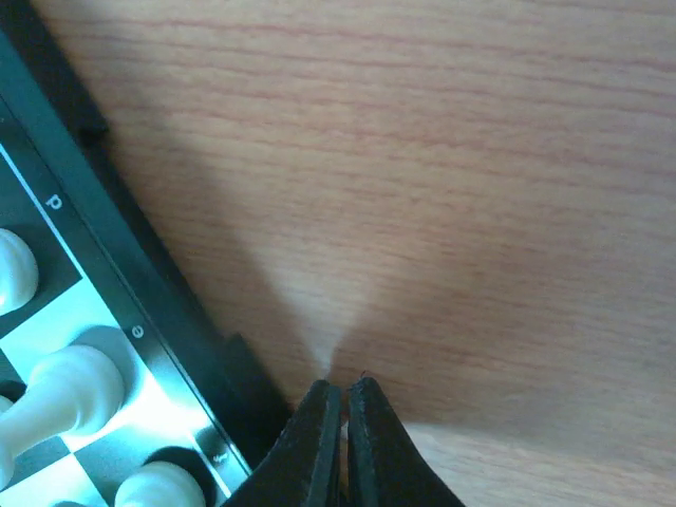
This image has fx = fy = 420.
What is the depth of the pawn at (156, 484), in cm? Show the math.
Actual size ≈ 1.6 cm
Edges: (121, 484), (198, 484)
Apparent size = 198 − 121 = 77 px
Distance = focal length × actual size / apparent size = 420 × 1.6 / 77 = 8.7 cm
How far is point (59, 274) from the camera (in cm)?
8.6
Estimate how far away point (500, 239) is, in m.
0.082
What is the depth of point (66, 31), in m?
0.095
